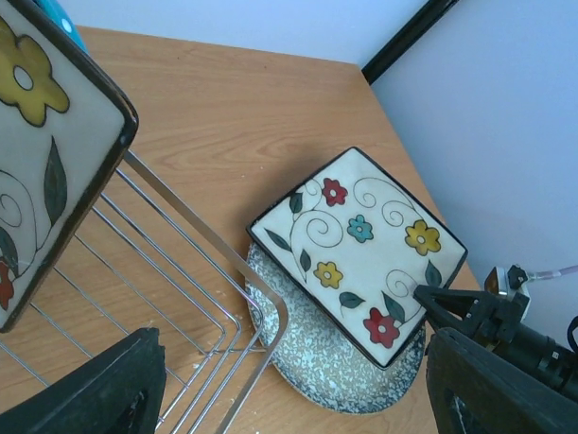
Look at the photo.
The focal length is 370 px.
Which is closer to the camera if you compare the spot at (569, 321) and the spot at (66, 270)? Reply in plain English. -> The spot at (66, 270).
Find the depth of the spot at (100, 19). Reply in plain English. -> Its depth is about 0.44 metres.
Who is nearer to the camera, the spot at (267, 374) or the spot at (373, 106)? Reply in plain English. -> The closer one is the spot at (267, 374).
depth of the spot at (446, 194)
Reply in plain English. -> Looks like 0.74 metres.
